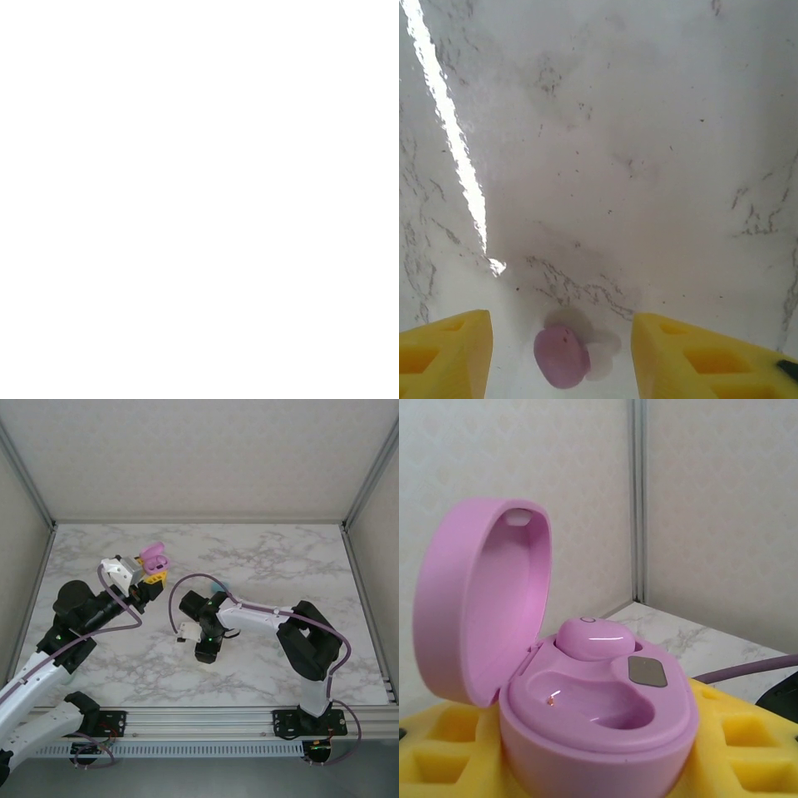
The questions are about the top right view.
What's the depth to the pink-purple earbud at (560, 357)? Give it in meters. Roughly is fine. about 0.11 m
